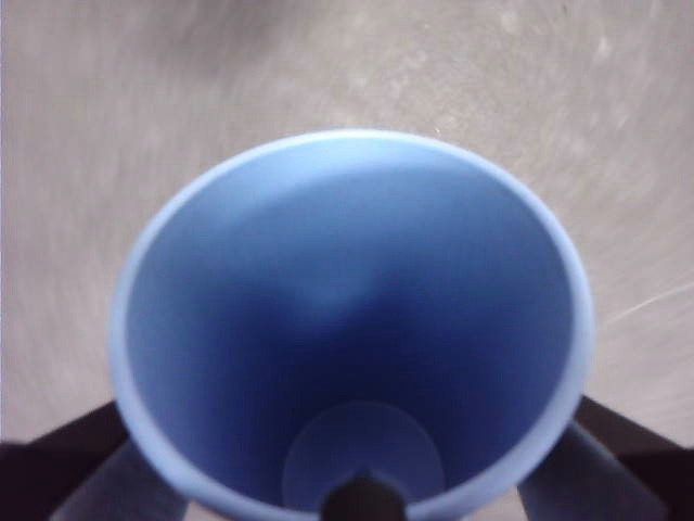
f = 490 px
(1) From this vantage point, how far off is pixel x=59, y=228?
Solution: about 0.168 metres
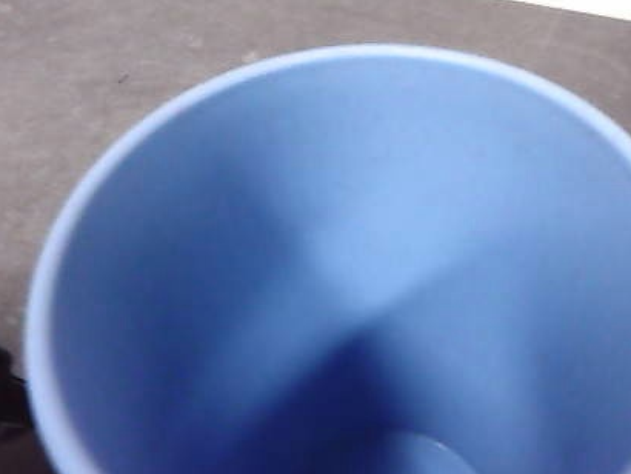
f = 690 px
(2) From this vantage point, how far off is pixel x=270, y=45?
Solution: about 0.691 metres
